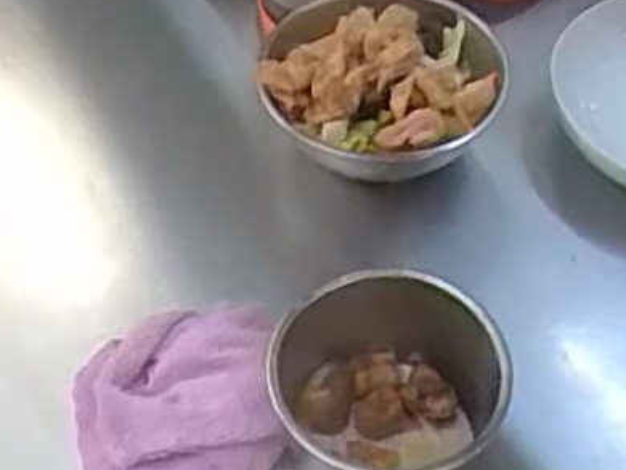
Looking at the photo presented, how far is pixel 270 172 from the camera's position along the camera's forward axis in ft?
3.275

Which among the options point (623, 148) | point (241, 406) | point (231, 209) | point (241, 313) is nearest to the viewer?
point (241, 406)

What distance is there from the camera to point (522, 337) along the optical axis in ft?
2.035

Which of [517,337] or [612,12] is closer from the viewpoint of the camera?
[517,337]

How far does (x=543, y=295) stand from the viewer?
0.640m

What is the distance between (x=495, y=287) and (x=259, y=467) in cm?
19.9

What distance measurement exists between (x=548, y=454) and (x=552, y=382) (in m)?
0.046

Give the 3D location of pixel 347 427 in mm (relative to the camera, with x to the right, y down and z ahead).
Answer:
(20, 113, 574)

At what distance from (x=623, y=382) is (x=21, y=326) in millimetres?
866

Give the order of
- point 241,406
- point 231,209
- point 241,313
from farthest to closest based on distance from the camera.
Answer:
point 231,209 → point 241,313 → point 241,406

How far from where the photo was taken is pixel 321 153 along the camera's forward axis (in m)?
0.637

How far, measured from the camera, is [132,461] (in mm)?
539

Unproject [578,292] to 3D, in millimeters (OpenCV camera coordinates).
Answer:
(173, 38, 643)

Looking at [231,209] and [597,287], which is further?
[231,209]

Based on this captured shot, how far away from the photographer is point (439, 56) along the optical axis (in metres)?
0.700

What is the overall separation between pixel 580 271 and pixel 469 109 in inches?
5.16

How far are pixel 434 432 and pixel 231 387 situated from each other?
0.125 metres

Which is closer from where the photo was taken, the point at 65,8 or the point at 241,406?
the point at 241,406

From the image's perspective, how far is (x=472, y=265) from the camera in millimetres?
644

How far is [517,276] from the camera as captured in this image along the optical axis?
2.123 feet

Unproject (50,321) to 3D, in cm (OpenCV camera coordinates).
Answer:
(-34.3, 11.3, 125.8)

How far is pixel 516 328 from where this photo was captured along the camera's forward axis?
2.042 feet

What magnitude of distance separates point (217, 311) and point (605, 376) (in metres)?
0.241
